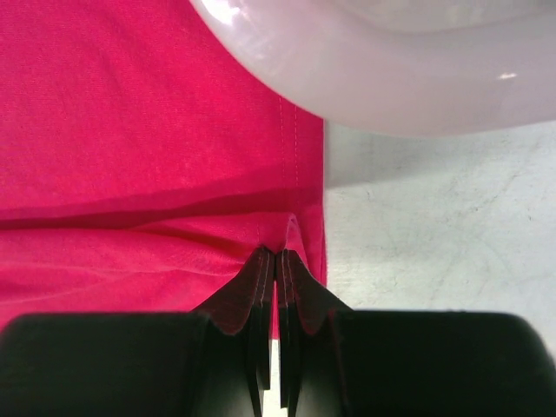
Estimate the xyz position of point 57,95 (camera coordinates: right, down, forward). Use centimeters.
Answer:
(-10.4, -5.4, 16.2)

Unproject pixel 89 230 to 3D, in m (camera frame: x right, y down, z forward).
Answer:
(-0.106, 0.013, 0.194)

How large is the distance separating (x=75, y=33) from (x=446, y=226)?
0.201 meters

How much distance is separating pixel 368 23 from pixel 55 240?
194 mm

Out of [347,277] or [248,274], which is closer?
[248,274]

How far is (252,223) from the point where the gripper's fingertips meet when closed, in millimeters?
31

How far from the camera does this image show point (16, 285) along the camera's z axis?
0.700 ft

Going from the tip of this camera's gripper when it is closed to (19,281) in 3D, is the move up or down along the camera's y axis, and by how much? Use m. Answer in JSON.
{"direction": "down", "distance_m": 0.027}

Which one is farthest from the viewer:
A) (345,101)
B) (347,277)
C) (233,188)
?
(347,277)

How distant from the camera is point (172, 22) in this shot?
144 mm

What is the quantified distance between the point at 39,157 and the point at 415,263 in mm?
213

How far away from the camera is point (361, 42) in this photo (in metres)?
0.123

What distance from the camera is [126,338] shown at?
0.031 metres

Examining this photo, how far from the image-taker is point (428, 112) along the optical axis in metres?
0.126

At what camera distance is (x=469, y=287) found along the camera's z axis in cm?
20.0

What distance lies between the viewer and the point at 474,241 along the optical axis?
18.4 cm

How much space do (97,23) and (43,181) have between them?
0.296ft

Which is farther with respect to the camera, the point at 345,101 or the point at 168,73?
the point at 168,73

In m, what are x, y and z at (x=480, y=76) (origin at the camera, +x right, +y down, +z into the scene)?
(0.074, -0.047, 0.122)

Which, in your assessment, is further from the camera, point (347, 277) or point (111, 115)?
point (347, 277)

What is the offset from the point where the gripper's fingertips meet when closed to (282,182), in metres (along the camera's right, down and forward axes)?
(0.006, -0.031, 0.025)

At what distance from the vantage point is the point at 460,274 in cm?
19.6

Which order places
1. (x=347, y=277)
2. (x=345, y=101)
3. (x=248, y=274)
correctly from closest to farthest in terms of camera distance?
1. (x=248, y=274)
2. (x=345, y=101)
3. (x=347, y=277)

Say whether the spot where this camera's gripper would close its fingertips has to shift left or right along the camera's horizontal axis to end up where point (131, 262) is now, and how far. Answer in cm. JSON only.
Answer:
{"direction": "left", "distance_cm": 7.7}

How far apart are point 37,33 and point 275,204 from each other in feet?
0.433

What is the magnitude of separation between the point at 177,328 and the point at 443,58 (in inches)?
5.17

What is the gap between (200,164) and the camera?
0.571ft
